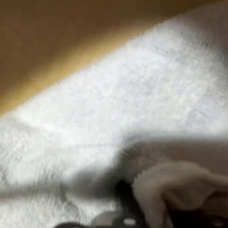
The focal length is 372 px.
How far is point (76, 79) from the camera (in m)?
0.17
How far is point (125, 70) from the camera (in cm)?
16.4
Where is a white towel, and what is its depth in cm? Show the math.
Pixel: (161, 93)
Edge pixels: (119, 48), (163, 223)
Span in pixels = √((163 - 119)² + (223 - 48)²) = 180 px
Real span ≈ 7.8 cm
Depth = focal length · real span / span in pixels = 372 · 7.8 / 180 = 16.1 cm
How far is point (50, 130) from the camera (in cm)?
18.1
